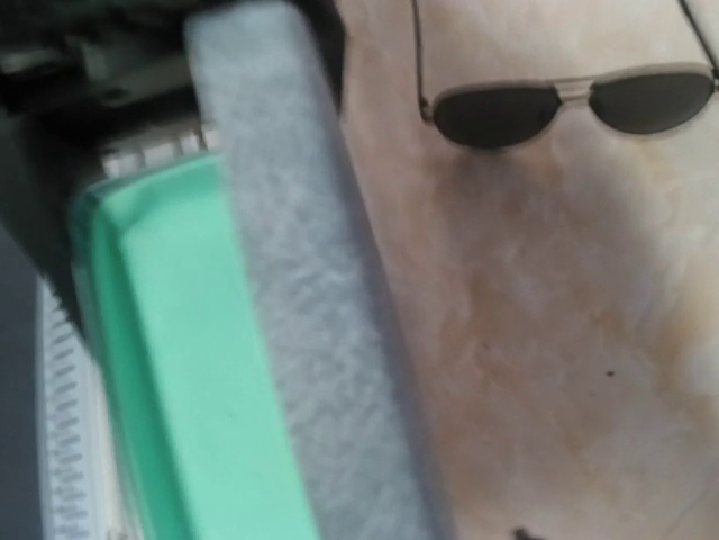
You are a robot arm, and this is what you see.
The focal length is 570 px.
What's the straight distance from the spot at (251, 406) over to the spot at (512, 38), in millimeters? Roughly 267 mm.
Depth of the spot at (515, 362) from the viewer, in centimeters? Somewhere near 25.2 cm.
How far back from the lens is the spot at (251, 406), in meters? Somewhere near 0.158 m.
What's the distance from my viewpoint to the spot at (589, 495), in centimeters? The depth is 22.1 cm.
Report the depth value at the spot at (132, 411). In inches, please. Estimated at 5.9 in.
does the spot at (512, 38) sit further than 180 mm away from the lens Yes.
